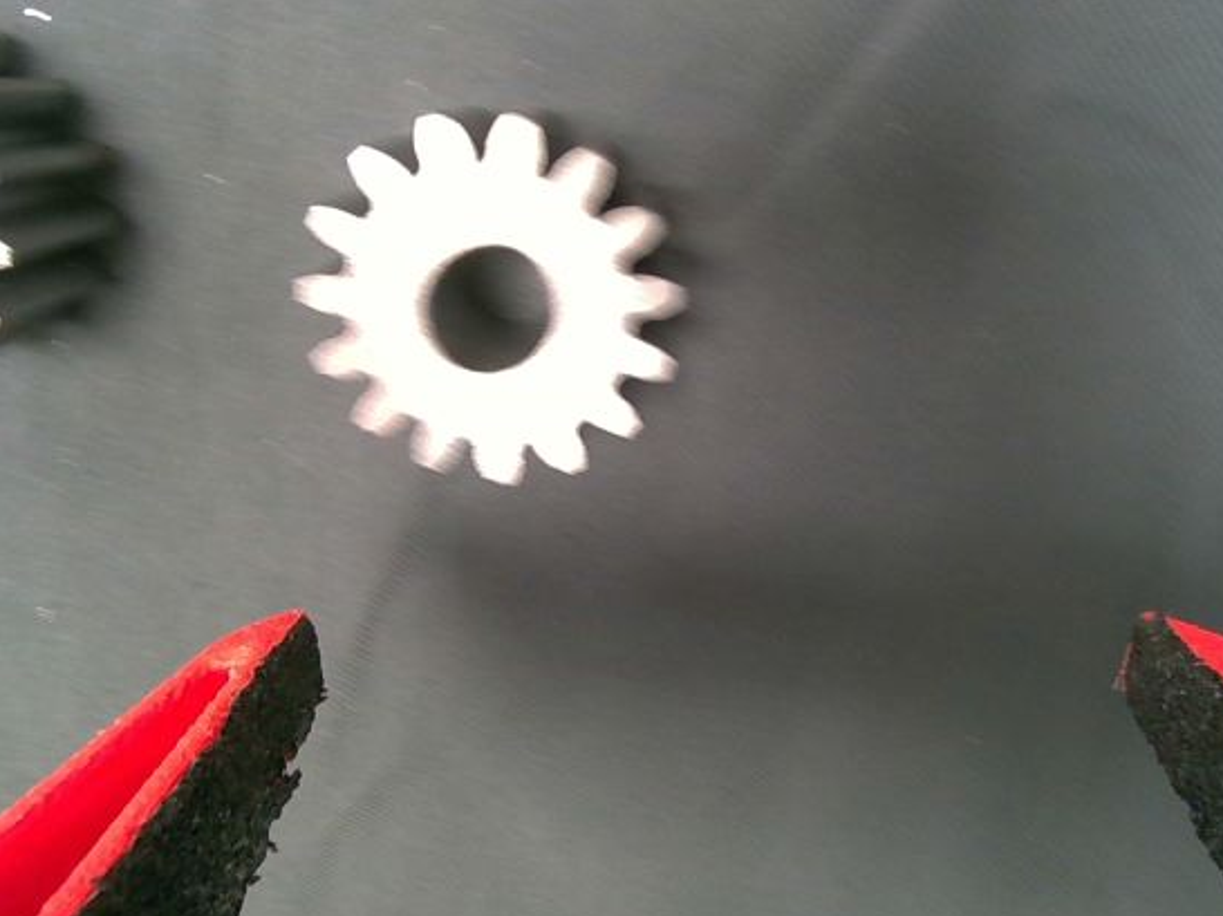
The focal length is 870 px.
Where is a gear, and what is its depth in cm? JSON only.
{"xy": [471, 202], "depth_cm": 9.1}
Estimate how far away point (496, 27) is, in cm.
10.5
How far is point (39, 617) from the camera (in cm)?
13.4
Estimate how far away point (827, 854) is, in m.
0.157
